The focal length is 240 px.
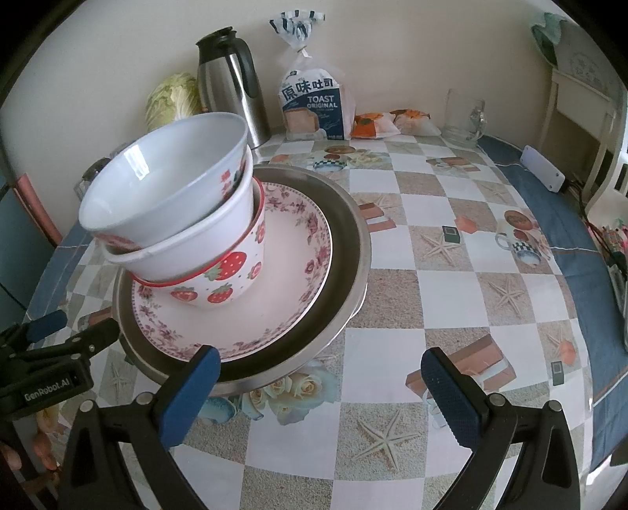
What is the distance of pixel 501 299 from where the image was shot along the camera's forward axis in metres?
0.188

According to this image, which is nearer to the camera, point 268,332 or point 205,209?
point 205,209

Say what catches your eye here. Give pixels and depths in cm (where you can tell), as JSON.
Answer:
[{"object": "pink floral plate", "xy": [291, 275], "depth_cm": 19.3}, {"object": "glass mug", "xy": [463, 114]}, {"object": "steel thermos jug", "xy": [232, 79], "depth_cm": 31.2}, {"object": "strawberry bowl", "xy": [232, 279], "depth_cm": 14.8}, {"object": "tilted white bowl", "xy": [169, 184], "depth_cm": 13.4}, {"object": "steel plate", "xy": [349, 251], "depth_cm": 17.3}]

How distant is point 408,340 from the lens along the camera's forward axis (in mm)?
180

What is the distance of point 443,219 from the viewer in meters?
0.255

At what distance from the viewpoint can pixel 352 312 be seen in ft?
0.474

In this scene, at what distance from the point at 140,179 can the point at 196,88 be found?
0.412 m

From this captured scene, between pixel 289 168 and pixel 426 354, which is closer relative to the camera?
pixel 426 354

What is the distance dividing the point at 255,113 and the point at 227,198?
398mm

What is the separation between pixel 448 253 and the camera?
22.6 cm

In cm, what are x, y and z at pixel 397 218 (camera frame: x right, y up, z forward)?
(9.1, 6.6, 26.2)

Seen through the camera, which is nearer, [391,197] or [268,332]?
[268,332]

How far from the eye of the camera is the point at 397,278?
0.216 metres

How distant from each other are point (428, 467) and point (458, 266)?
188mm

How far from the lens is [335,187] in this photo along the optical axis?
0.211m

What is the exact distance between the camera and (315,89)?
0.323m

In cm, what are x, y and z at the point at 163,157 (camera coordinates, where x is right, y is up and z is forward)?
(-11.4, 8.7, 13.4)

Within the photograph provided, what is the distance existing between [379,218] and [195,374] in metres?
0.243
